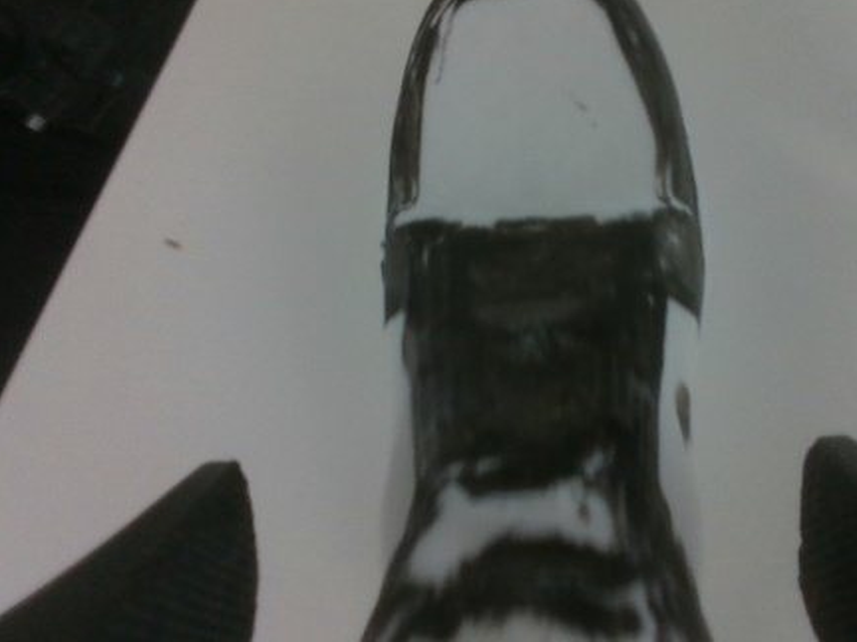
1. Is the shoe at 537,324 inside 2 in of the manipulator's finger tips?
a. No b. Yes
b.
